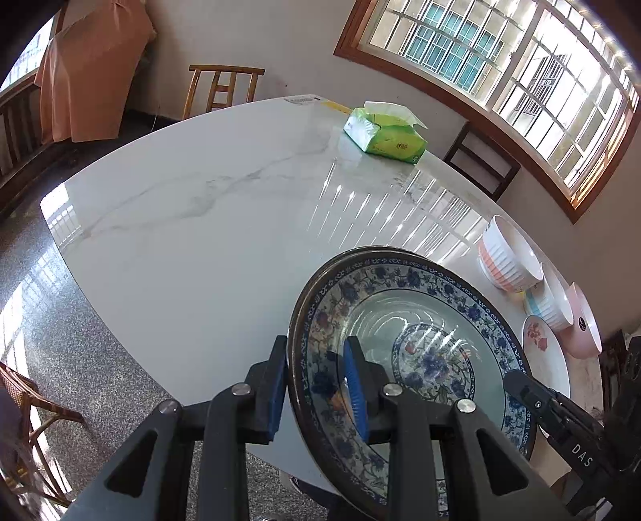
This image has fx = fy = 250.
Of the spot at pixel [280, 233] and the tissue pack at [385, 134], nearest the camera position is the spot at pixel [280, 233].
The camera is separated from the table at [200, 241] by 7.3 in.
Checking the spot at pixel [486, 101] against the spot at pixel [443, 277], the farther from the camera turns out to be the spot at pixel [486, 101].
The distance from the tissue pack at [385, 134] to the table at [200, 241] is 13.7 in.
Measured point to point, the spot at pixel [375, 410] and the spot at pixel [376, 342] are 3.8 in apart.
